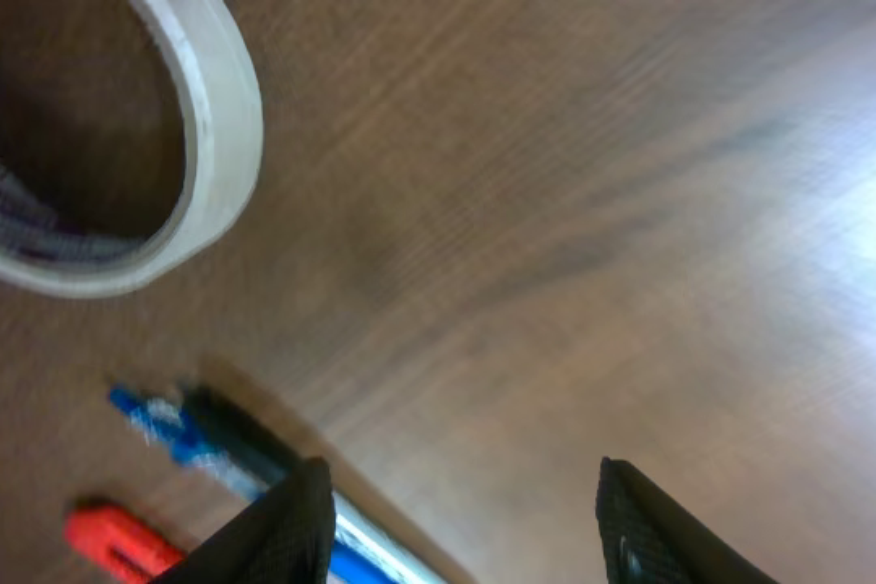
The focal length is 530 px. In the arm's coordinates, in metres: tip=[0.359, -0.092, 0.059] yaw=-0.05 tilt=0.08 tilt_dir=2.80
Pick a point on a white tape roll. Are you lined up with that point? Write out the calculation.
White tape roll: pixel (13, 240)
Where the gripper would land: (488, 316)
Offset right in the picture ≈ -0.126 m
Offset up in the picture ≈ 0.026 m
Picture right, in the arm's axes = (cos(yaw), sin(yaw)) = (cos(-0.05), sin(-0.05)) = (0.999, -0.050)
Picture up, in the arm's axes = (-sin(yaw), cos(yaw)) = (0.050, 0.999)
Move = offset right × picture right + offset up × picture up = -0.126 × (0.999, -0.050) + 0.026 × (0.050, 0.999) = (-0.125, 0.032) m
Goal = tip + move = (0.359, -0.092) + (-0.125, 0.032) = (0.234, -0.060) m
Distance to move = √((-0.125)² + 0.032²) = 0.129 m
Lined up (within 0.02 m)? 0.129 ≥ 0.02, so no
